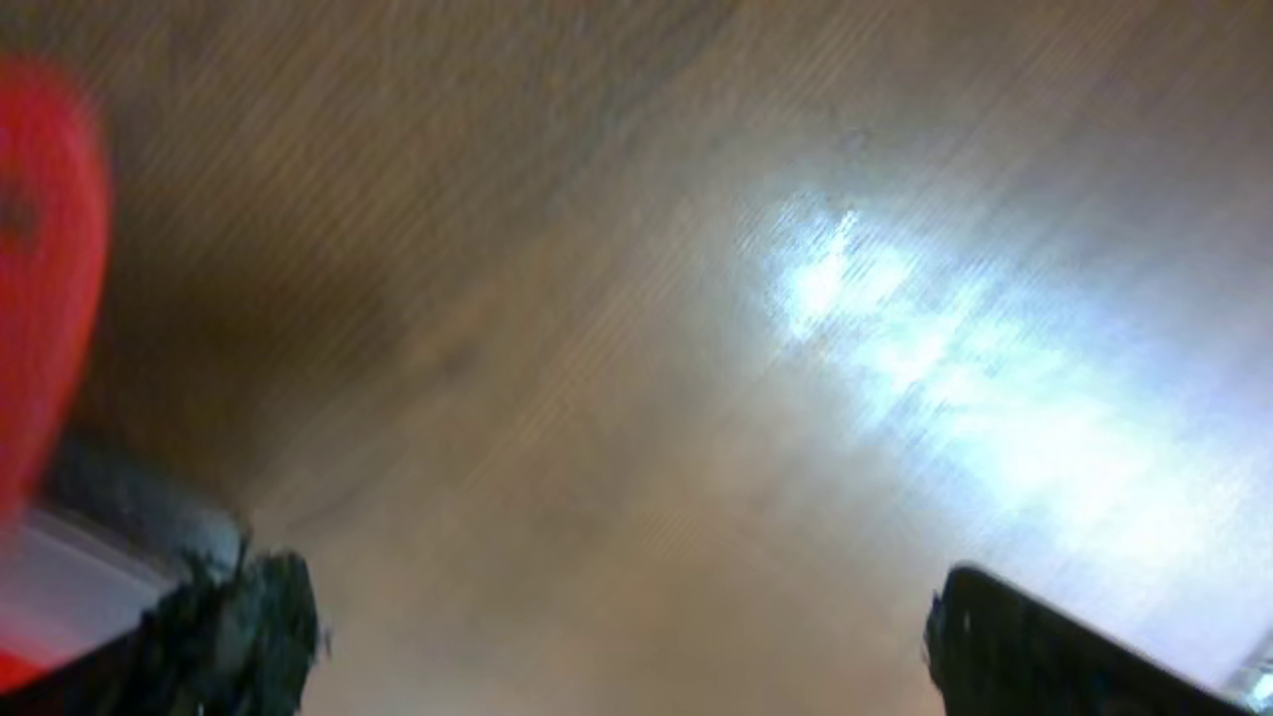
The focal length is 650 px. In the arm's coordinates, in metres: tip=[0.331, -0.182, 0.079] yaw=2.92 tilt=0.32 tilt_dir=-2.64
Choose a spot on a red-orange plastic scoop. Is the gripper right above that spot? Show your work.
Red-orange plastic scoop: at (54, 197)
Spot straight below the gripper: (557, 417)
Error right in the picture ≈ -0.106 m
Error up in the picture ≈ 0.058 m
Picture right, in the arm's axes = (cos(yaw), sin(yaw)) = (cos(2.92), sin(2.92)) = (-0.976, 0.220)
Picture up, in the arm's axes = (-sin(yaw), cos(yaw)) = (-0.220, -0.976)
Move = error right × picture right + error up × picture up = -0.106 × (-0.976, 0.220) + 0.058 × (-0.220, -0.976) = (0.091, -0.080) m
Target = tip + move = (0.331, -0.182) + (0.091, -0.080) = (0.422, -0.262) m
Distance to move = √(0.091² + (-0.080)²) = 0.121 m
Lined up (within 0.02 m)? 0.121 ≥ 0.02, so no
